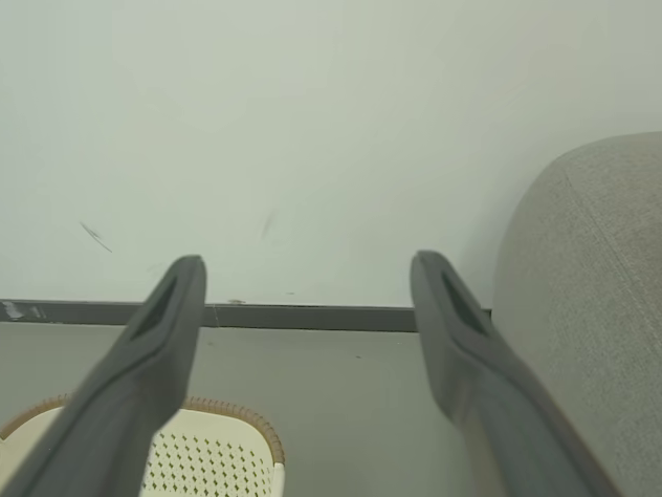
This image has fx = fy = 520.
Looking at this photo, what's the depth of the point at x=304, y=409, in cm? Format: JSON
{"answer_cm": 66.0}

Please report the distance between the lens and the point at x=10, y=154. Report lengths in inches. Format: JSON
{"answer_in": 24.8}

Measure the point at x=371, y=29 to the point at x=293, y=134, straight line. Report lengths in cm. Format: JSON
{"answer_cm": 13.9}

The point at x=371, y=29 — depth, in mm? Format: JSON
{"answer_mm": 518}

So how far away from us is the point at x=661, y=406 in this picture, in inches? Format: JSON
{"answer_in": 11.3}

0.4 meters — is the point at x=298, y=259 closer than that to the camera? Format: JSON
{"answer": false}

